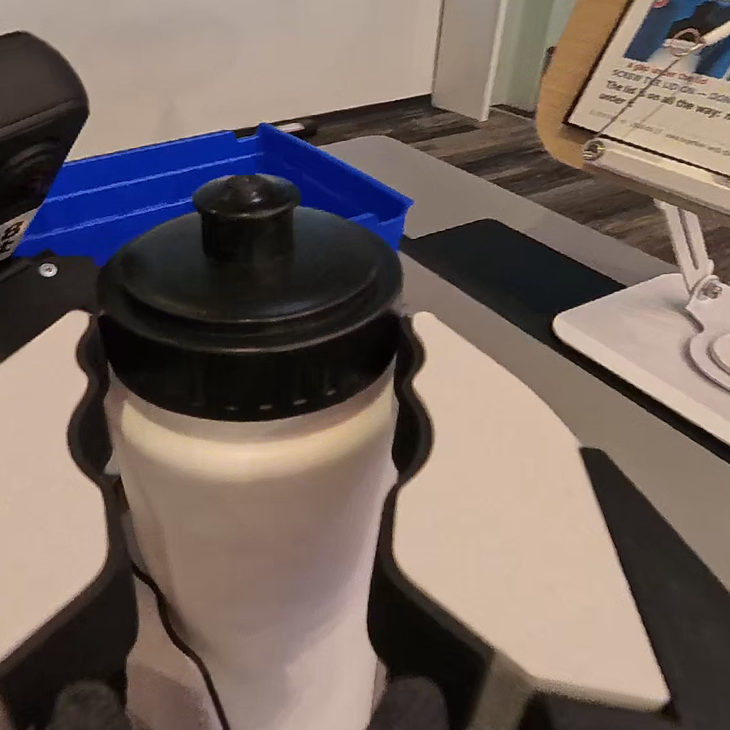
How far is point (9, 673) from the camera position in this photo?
59mm

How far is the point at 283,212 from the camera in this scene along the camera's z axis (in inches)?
4.77

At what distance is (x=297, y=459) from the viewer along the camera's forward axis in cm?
12.3

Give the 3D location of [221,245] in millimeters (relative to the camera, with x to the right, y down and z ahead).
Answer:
(-29, -24, 122)

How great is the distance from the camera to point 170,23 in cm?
261.3

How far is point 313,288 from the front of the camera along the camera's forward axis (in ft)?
0.392

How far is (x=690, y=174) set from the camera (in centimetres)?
36.5

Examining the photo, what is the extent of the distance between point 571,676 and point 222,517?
7.8 cm

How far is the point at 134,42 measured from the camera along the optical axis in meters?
2.555

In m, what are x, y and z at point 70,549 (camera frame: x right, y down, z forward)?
(-0.035, 0.022, 0.071)

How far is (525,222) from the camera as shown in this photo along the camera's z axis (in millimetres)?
651

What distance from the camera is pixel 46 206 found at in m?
0.471

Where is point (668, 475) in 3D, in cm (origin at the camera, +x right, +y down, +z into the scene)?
(16.2, 6.0, 39.1)
